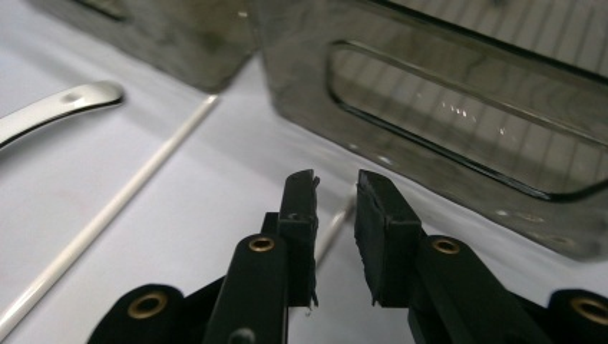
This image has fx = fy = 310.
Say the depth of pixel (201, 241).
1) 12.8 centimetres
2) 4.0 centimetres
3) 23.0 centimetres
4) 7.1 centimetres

1

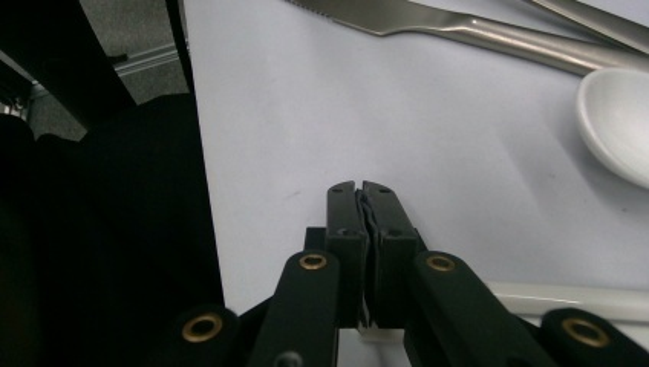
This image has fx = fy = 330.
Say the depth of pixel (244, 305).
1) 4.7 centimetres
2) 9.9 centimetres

2

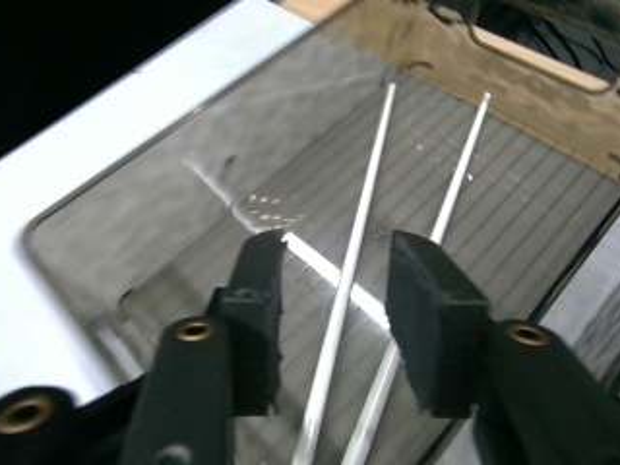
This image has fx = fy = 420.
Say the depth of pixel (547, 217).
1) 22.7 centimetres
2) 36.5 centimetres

1

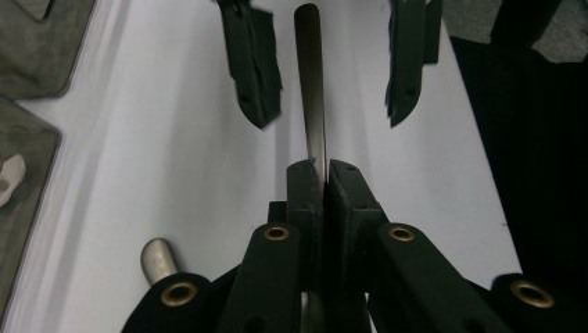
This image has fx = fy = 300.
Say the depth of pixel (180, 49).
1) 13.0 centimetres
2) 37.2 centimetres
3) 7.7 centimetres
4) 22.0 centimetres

4

